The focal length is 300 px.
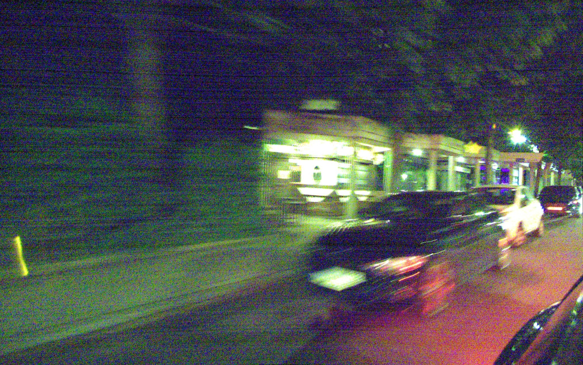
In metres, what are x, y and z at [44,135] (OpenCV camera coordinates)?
(-3.52, -0.61, 4.37)

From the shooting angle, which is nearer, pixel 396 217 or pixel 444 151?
pixel 396 217

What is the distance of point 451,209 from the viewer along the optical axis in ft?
14.1

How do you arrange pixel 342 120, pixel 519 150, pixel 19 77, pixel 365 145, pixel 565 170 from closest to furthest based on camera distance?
pixel 19 77
pixel 342 120
pixel 365 145
pixel 519 150
pixel 565 170

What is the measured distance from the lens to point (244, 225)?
6.75 metres

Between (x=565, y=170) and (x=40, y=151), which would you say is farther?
(x=565, y=170)

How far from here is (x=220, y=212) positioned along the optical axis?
644 centimetres

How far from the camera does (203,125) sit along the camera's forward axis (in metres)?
10.2

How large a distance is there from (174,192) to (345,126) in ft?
19.0

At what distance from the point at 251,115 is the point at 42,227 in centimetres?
734

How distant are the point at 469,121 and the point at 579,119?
8.31m

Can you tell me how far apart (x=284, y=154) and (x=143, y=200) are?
23.4 ft

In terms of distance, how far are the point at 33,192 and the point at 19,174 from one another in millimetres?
355

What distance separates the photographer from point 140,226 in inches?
208

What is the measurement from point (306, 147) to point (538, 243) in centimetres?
756

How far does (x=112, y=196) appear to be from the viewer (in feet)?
17.2

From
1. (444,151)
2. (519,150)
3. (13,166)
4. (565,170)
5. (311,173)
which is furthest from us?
(565,170)

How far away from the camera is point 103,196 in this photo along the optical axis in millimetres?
5088

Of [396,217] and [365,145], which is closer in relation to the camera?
[396,217]

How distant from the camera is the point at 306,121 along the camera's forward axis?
9.39 meters

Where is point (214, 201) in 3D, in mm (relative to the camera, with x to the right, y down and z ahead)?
(-1541, 447, 6320)

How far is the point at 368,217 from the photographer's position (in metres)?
4.69

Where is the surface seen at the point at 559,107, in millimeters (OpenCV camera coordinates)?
(16787, -4252, 18615)
